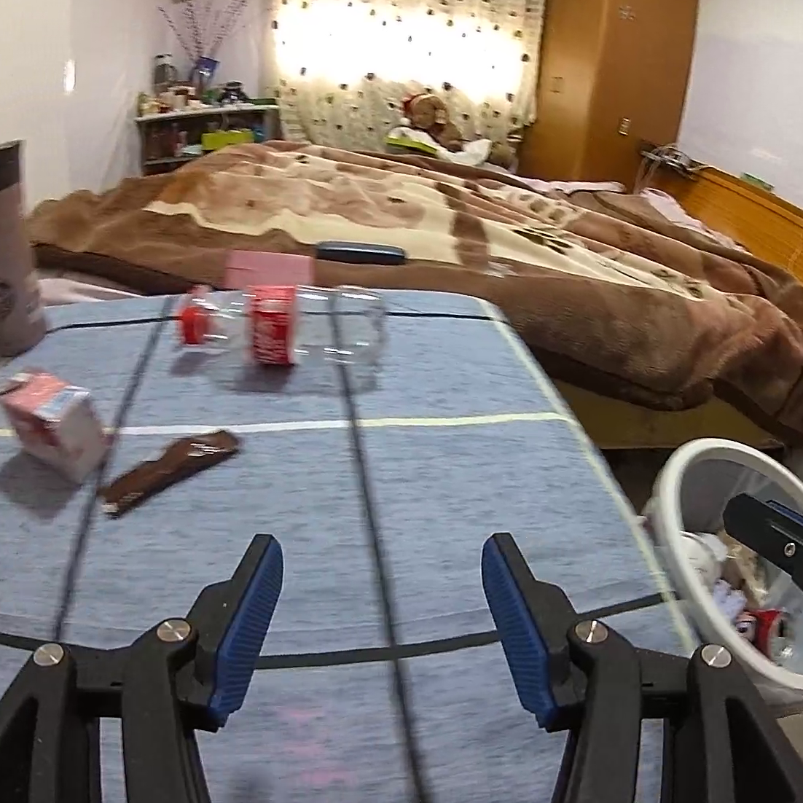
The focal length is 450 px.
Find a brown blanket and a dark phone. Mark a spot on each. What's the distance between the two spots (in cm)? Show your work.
Brown blanket: pixel (569, 247), depth ≈ 84.3 cm
Dark phone: pixel (361, 252), depth ≈ 65.3 cm
Difference across the image ≈ 44.7 cm
Depth difference = 84.3 − 65.3 = 19.0 cm
Total distance = √(difference across the image² + depth difference²) = √(44.7² + 19.0²) = 48.6 cm
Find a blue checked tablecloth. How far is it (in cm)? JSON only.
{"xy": [445, 480], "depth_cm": 26.0}
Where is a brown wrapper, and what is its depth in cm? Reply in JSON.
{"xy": [172, 469], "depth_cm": 23.5}
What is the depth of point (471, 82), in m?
1.94
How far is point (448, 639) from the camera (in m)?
0.19
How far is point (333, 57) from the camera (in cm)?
180.0
